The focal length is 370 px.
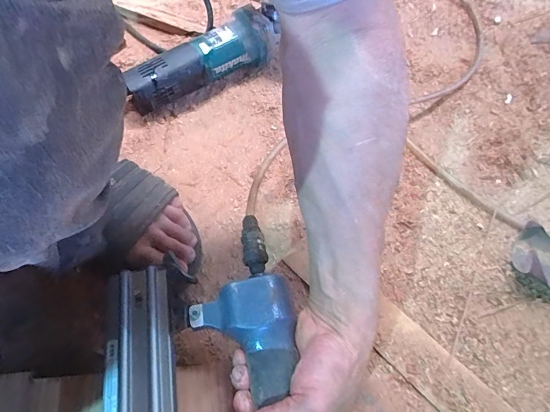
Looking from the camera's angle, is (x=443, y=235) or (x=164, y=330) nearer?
(x=164, y=330)

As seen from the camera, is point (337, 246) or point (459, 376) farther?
point (459, 376)

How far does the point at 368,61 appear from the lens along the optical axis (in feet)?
0.790

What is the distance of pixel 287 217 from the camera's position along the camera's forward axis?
0.469 metres

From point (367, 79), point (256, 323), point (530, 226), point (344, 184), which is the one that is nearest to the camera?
point (367, 79)

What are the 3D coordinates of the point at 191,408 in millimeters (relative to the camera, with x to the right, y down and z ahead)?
(-78, 190, 347)

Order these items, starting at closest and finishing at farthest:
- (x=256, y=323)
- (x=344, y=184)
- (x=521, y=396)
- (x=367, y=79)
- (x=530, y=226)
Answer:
(x=367, y=79) < (x=344, y=184) < (x=256, y=323) < (x=521, y=396) < (x=530, y=226)

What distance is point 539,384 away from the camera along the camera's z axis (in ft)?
1.202

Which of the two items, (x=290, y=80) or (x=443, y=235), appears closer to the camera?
(x=290, y=80)

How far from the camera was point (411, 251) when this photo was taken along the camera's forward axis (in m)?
0.444

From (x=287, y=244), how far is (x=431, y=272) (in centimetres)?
16.6

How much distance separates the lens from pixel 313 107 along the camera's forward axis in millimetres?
261

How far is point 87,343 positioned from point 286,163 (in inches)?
12.41

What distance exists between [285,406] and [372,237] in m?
0.136

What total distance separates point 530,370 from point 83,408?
17.00 inches

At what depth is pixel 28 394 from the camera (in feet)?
1.138

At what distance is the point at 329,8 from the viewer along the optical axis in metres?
0.240

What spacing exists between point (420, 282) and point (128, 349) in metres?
0.310

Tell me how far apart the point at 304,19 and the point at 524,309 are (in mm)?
372

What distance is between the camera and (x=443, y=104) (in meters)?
0.559

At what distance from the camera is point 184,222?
1.395ft

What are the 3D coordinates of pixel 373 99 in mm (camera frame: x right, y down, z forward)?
(65, -71, 249)

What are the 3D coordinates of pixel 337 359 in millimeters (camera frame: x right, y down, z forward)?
(45, 111, 273)
